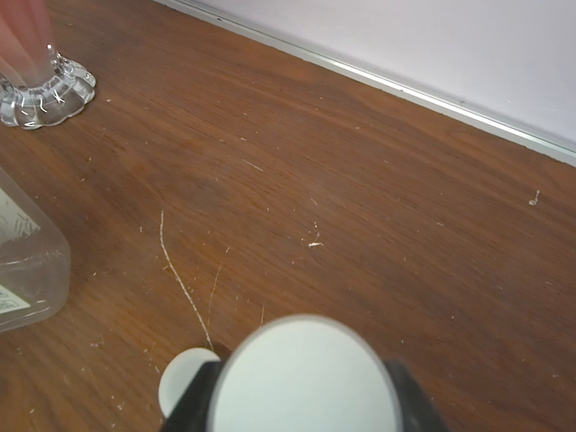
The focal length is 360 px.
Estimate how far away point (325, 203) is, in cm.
30.7
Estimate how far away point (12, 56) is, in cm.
31.2
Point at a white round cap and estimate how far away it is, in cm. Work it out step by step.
Pixel: (303, 423)
Endpoints: (210, 403), (398, 403)
Size in pixels = 398 - 210 = 188 px
True size ≈ 3.7 cm
Distance = focal length · true size / size in pixels = 360 · 3.7 / 188 = 7.1 cm
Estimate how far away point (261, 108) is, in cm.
37.4
